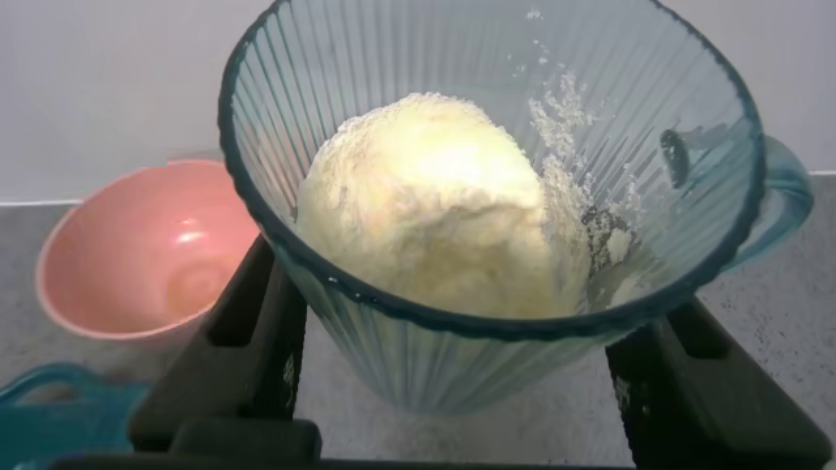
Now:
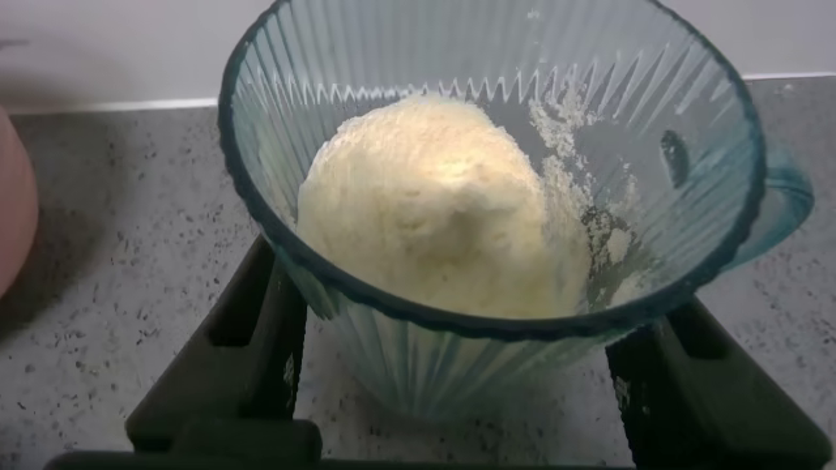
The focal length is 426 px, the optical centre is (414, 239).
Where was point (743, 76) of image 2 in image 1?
hidden
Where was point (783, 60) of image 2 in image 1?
hidden
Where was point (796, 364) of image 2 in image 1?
hidden
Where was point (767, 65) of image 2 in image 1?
hidden
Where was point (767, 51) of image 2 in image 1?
hidden
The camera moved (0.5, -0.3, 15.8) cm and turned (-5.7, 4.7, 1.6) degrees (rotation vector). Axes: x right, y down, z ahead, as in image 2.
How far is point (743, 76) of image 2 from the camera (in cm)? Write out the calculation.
In image 1: hidden, so can't triangulate
Depth ≈ 28.2 cm
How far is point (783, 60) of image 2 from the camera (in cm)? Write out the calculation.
In image 1: hidden, so can't triangulate
Depth ≈ 27.6 cm
